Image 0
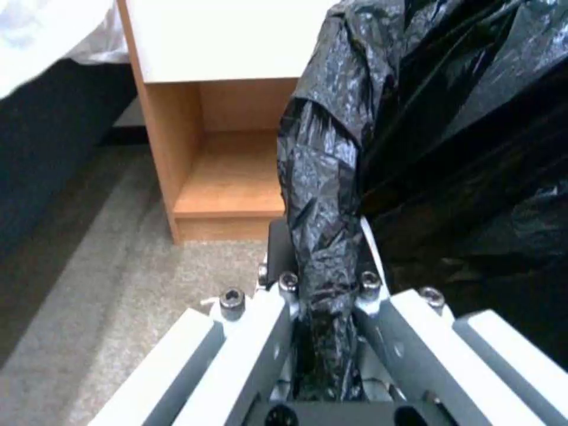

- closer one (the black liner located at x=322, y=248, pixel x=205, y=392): pixel x=205, y=392
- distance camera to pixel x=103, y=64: 21.4in
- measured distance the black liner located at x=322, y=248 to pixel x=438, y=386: 1.8in
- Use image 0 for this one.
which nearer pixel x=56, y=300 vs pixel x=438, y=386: pixel x=438, y=386
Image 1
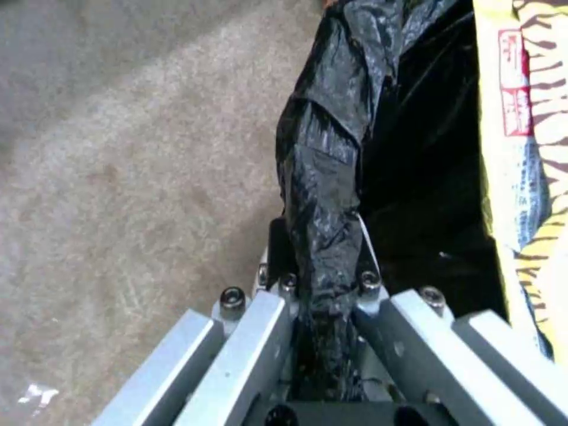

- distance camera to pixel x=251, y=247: 15.6in
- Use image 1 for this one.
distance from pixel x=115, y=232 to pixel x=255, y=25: 13.9in
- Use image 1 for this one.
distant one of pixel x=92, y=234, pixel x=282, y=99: pixel x=282, y=99
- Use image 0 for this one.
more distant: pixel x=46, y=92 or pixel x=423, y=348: pixel x=46, y=92
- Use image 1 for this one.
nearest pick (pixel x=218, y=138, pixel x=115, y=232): pixel x=115, y=232
